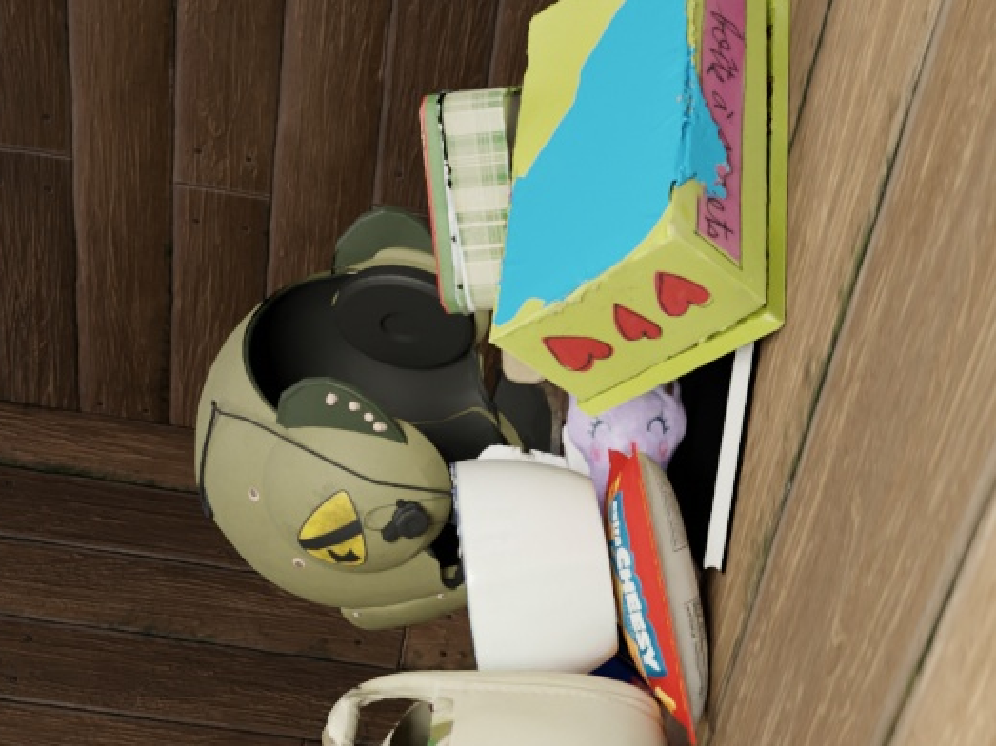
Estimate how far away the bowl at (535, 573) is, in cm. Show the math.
Opposite edges: (514, 447), (542, 671)
Real size ~ 10.6 cm
Size in pixels = sqrt((542 - 514)**2 + (671 - 447)**2) = 226 px
Focal length ~ 1750 px
Distance from the camera = focal length * real size / size in pixels = 1750 * 10.6 / 226 = 82.1 cm
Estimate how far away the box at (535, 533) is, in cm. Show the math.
Opposite edges: (535, 452), (535, 644)
Real size ~ 10.8 cm
Size in pixels = 644 - 452 = 192 px
Distance from the camera = focal length * real size / size in pixels = 1750 * 10.8 / 192 = 98.4 cm
